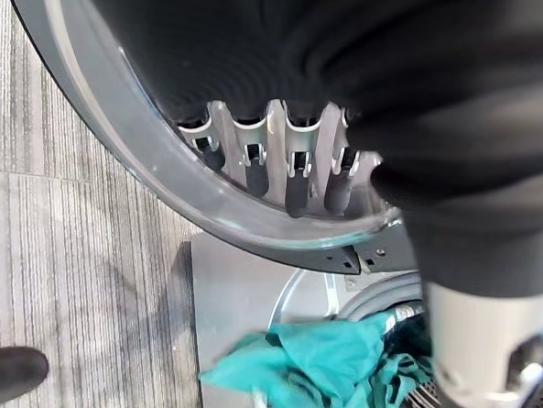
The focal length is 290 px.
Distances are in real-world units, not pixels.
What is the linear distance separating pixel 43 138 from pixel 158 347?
0.430 metres

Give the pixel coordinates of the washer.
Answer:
(230, 291)

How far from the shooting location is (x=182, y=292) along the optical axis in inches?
24.45

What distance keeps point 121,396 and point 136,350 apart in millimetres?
75

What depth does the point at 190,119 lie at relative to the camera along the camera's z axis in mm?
120

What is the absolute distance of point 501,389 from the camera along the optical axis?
7.9 centimetres

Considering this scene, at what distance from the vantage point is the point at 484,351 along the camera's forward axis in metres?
0.078

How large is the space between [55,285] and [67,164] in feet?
0.689

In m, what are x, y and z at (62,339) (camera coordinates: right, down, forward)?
(-0.333, 0.217, 0.456)

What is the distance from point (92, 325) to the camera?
1.601 ft

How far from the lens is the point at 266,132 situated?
0.141 metres

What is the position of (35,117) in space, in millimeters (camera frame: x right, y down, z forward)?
(-401, -145, 513)

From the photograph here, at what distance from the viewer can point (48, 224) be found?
481 mm

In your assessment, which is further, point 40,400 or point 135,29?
point 40,400

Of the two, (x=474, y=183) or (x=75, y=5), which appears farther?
(x=75, y=5)

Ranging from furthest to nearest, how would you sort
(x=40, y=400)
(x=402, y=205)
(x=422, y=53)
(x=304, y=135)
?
(x=40, y=400) → (x=304, y=135) → (x=402, y=205) → (x=422, y=53)

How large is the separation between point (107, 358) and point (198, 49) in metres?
0.587

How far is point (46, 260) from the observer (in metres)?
0.466
